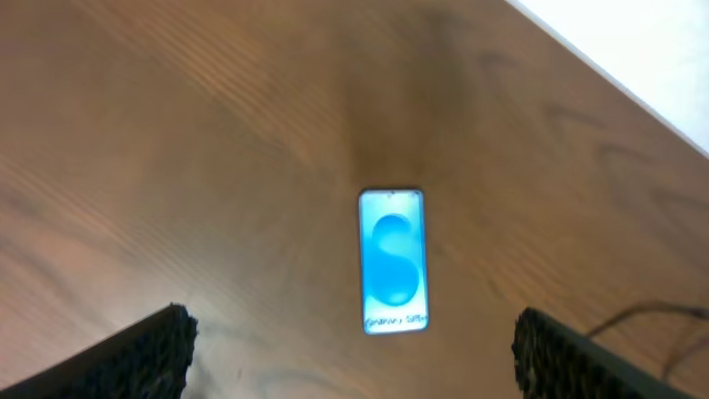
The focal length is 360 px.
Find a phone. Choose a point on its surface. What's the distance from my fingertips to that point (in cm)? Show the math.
Where the fingertips would meet: pixel (353, 327), depth: about 9.5 cm
Phone: pixel (392, 232), depth: about 40.9 cm
Ahead = object depth - fingertip depth = 40.9 - 9.5 = 31.4 cm
Right of the fingertips: about 4.1 cm
Down from the fingertips: about 0.3 cm
Total distance = sqrt(ahead^2 + right^2 + down^2) = sqrt(31.4^2 + 4.1^2 + 0.3^2) = 31.7 cm
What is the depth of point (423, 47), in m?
0.454
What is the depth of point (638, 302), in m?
0.470
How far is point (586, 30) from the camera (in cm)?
46.7
